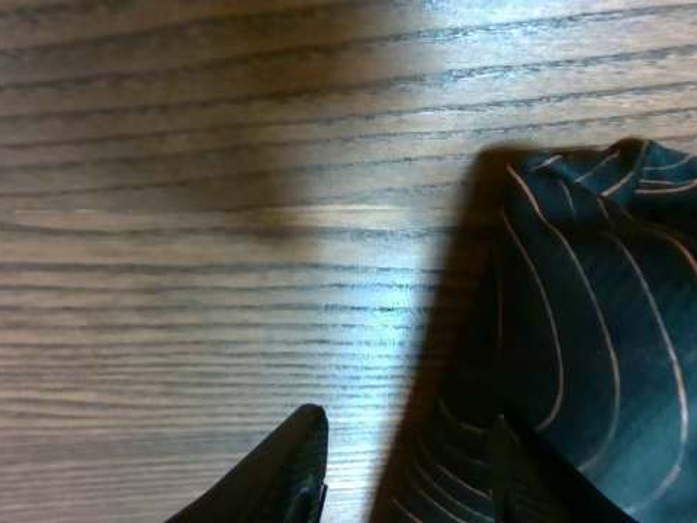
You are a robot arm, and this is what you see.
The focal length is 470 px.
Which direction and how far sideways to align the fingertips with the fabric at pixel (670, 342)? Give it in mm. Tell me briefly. That's 48 mm to the right.
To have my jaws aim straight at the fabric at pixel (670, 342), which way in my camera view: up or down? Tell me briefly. Up.
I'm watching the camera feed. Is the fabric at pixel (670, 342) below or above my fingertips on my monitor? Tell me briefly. The fabric at pixel (670, 342) appears above the fingertips in the camera image.
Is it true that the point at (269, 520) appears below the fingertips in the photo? Yes.
